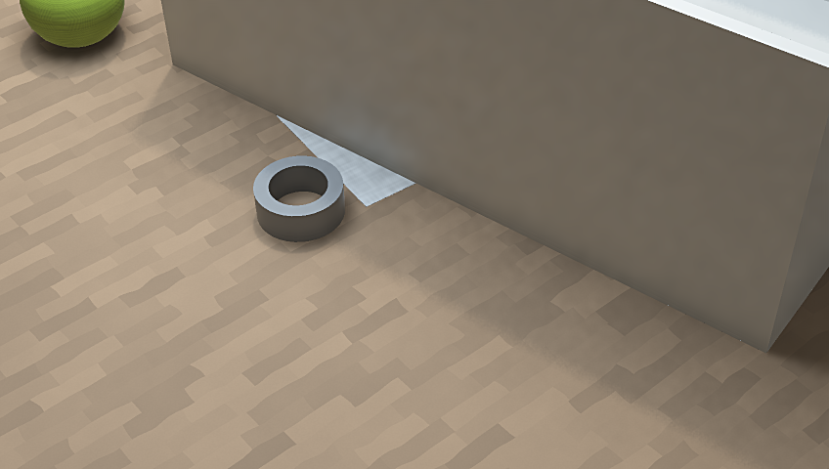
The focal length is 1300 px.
From this vantage point, how far off is the surface at (647,447)? Measure in mm. No need to be exact. Answer in JSON.
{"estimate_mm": 593}

Say the depth of the surface at (419,436). Measure in mm. No need to be exact. Answer in JSON.
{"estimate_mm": 600}

Does the surface at (730,12) or the surface at (435,228) sit farther from the camera? Answer in JSON.
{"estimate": "surface at (730,12)"}

What is the direct line distance between the surface at (647,447) and the surface at (227,322)? Measure in mm. No need to be exact. Answer in JSON.
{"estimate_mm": 215}

Looking at this photo, what's the depth of the surface at (235,126)? Measure in mm. No need to be exact. Answer in JSON.
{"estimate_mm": 764}

I'd like the distance from the camera to the surface at (576,256). Measure in mm. No need to be exact. Answer in JSON.
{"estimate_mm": 677}

I want to know how far the surface at (227,322) is from the camera. Measure in mm. No need to be exact. Answer in JSON.
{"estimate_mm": 653}

